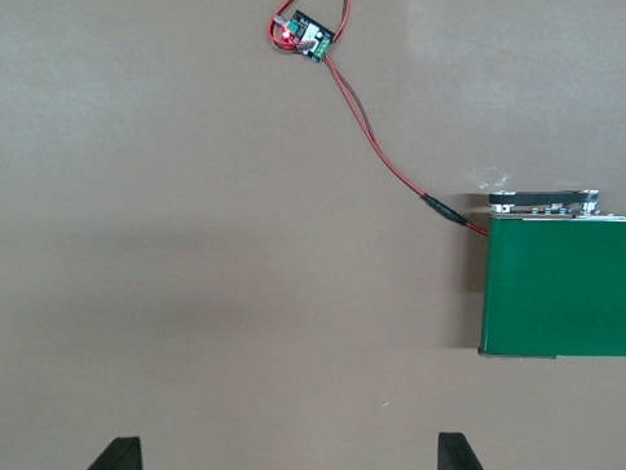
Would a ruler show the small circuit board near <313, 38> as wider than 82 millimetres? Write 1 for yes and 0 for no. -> 0
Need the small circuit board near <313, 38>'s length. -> 49 millimetres.
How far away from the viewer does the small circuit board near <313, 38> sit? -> 533 millimetres.
